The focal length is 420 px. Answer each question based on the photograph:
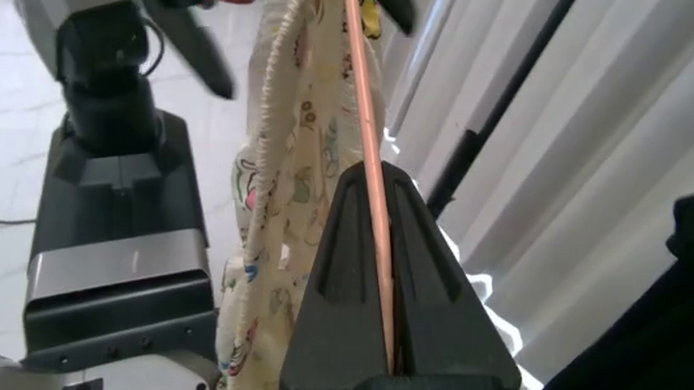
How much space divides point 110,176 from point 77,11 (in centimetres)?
16.5

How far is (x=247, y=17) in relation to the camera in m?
2.704

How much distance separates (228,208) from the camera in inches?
57.04

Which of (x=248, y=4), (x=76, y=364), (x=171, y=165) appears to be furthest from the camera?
(x=248, y=4)

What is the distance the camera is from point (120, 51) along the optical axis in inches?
15.34

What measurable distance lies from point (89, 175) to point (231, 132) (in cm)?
136.1

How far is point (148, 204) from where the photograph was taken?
0.427m

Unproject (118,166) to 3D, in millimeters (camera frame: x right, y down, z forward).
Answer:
(-245, -31, 443)

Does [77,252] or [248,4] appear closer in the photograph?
[77,252]

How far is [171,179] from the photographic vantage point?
1.496 ft

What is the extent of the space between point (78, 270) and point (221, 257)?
3.129 feet

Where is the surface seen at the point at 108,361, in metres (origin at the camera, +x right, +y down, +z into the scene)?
(-0.192, 0.135, 0.336)

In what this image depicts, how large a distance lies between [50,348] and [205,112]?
1.605 m

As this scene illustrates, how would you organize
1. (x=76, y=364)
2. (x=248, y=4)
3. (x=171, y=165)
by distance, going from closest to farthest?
(x=76, y=364) → (x=171, y=165) → (x=248, y=4)

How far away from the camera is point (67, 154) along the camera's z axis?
43.7 cm

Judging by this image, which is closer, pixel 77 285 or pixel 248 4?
pixel 77 285

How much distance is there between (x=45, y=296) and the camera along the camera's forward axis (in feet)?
1.103

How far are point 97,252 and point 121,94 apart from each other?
16.3 centimetres

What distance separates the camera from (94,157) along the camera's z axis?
17.36 inches

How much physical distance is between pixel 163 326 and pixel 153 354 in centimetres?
2.4

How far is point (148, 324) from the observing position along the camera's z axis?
364 mm

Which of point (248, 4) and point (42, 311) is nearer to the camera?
point (42, 311)

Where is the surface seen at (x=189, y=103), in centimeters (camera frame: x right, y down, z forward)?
(-69.8, -40.8, 184.8)
